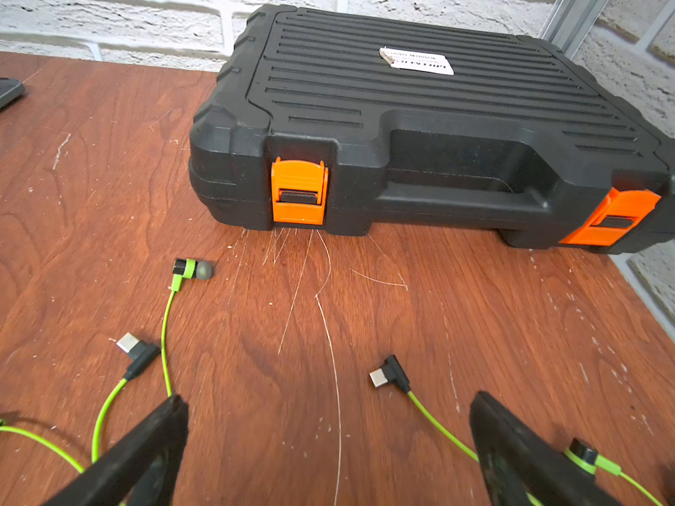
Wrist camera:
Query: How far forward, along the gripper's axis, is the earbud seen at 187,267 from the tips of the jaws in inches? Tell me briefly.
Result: 3.7 inches from the fingertips.
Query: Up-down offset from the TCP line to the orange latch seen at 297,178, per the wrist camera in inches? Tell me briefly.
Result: 1.8 inches up in the tool frame.
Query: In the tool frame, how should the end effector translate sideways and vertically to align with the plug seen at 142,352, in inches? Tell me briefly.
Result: Shift 4.0 inches left and 1.0 inches down.
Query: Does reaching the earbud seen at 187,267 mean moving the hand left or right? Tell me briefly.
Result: The answer is left.
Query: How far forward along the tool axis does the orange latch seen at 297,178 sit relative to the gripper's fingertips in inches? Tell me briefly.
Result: 4.3 inches in the pointing direction.
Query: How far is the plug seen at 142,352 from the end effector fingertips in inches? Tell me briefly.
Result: Around 4.6 inches to the plug seen at 142,352.
